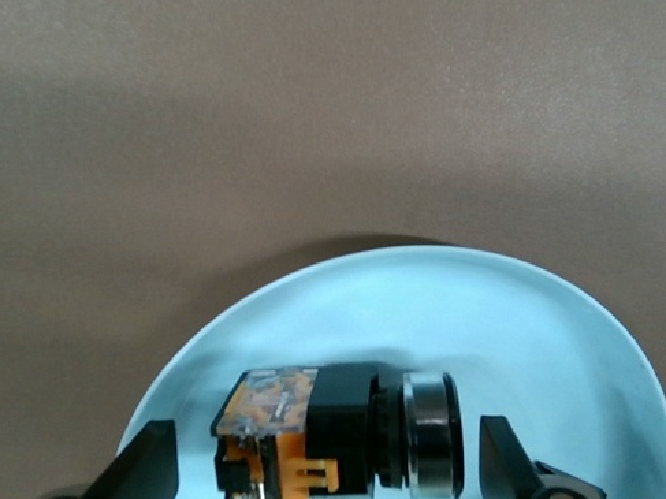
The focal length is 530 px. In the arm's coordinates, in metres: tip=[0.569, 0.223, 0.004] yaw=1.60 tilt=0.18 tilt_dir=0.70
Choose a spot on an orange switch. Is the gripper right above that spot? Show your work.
Orange switch: at (334, 444)
Going straight down, the gripper lands at: (330, 430)
Offset right in the image ≈ 0.000 m
Offset up in the image ≈ 0.011 m (measured parallel to the ground, though from here the point appears below the landing spot)
Image right, in the arm's axes = (cos(yaw), sin(yaw)) = (cos(1.60), sin(1.60)) = (-0.029, 1.000)
Image up, in the arm's axes = (-sin(yaw), cos(yaw)) = (-1.000, -0.029)
Move = offset right · image right + offset up · image up = 0.000 · (-0.029, 1.000) + 0.011 · (-1.000, -0.029) = (-0.011, 0.000) m
New position = tip + move = (0.569, 0.223) + (-0.011, 0.000) = (0.558, 0.223) m
Distance to move = √((-0.011)² + 0.000²) = 0.011 m
Lined up (within 0.02 m)? 0.011 < 0.02, so yes
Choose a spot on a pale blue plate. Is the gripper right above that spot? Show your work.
Pale blue plate: at (538, 334)
Going straight down, the gripper lands at: (330, 430)
Offset right in the image ≈ 0.072 m
Offset up in the image ≈ 0.022 m
Image right, in the arm's axes = (cos(yaw), sin(yaw)) = (cos(1.60), sin(1.60)) = (-0.029, 1.000)
Image up, in the arm's axes = (-sin(yaw), cos(yaw)) = (-1.000, -0.029)
Move = offset right · image right + offset up · image up = 0.072 · (-0.029, 1.000) + 0.022 · (-1.000, -0.029) = (-0.024, 0.071) m
New position = tip + move = (0.569, 0.223) + (-0.024, 0.071) = (0.545, 0.294) m
Distance to move = √((-0.024)² + 0.071²) = 0.075 m
Lined up (within 0.02 m)? 0.075 ≥ 0.02, so no
